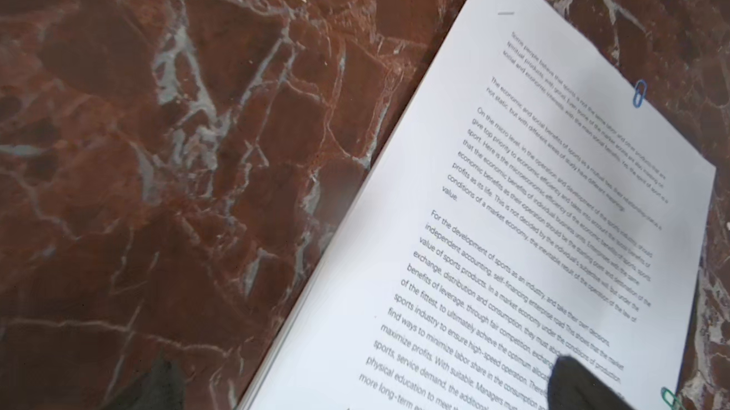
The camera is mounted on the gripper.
Question: Quick one: fingertip distance to the green paperclip?
Answer: 0.22 m in a straight line.

